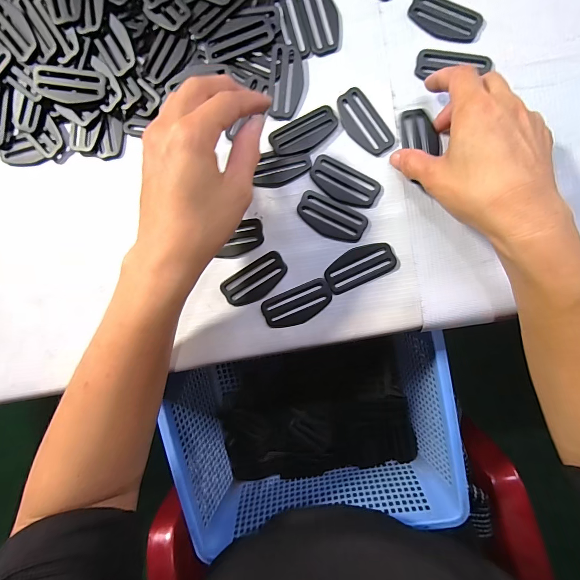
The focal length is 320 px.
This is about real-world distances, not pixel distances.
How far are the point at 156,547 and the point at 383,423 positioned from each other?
337 mm

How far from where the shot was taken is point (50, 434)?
0.715ft

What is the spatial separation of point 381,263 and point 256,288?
0.108 m

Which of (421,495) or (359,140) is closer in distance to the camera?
(359,140)

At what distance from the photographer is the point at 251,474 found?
43.5cm

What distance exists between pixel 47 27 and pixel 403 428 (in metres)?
0.546

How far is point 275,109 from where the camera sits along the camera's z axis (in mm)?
275

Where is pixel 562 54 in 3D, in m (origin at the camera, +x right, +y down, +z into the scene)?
(0.221, -0.191, 0.258)

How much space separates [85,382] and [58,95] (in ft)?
0.799

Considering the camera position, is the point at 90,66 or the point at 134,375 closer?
the point at 134,375

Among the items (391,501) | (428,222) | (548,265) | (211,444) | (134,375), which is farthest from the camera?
(211,444)

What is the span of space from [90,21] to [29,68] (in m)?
0.066

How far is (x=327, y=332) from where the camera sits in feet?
0.884

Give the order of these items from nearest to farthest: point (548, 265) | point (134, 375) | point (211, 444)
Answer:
point (548, 265) → point (134, 375) → point (211, 444)

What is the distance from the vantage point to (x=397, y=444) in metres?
0.405

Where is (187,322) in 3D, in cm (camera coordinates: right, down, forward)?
(-9.0, 2.9, 28.0)

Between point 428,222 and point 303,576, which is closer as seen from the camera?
point 303,576

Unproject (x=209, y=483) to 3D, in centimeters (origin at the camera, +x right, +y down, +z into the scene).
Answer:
(-9.8, 23.6, 38.5)

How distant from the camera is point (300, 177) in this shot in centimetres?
27.4

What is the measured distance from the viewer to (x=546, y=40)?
0.258 m

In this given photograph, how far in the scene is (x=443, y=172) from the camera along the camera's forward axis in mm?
209

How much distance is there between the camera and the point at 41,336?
298 mm

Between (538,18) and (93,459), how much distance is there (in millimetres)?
475
